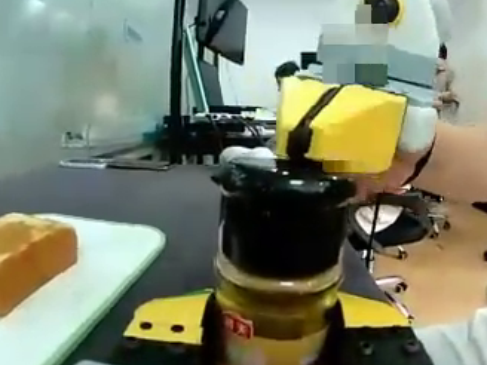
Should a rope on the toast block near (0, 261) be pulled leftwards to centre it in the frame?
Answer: no
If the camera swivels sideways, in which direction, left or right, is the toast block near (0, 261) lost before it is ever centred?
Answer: right
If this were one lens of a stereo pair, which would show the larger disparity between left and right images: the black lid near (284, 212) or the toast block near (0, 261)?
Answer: the black lid
